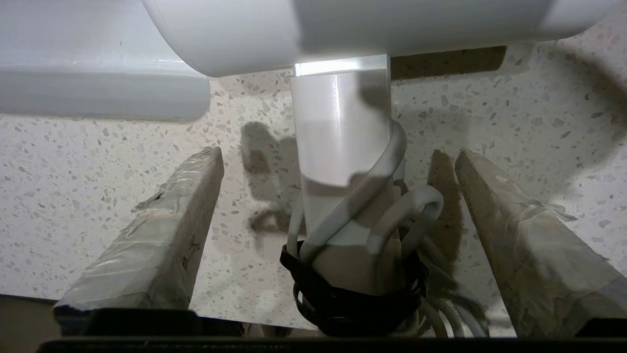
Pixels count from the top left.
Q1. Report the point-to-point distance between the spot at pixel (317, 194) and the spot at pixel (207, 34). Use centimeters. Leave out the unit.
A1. 6.3

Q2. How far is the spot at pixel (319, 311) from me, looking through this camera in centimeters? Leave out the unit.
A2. 11.9

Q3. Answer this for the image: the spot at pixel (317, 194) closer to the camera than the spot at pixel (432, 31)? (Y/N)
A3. N

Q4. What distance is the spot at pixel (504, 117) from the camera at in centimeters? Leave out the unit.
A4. 14.5

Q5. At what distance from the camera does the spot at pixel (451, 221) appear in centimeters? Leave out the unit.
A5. 16.6

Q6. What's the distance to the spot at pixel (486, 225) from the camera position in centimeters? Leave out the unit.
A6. 10.4

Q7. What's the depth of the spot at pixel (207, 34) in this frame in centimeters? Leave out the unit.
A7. 9.5

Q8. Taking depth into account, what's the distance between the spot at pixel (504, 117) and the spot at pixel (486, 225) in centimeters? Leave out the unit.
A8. 6.6

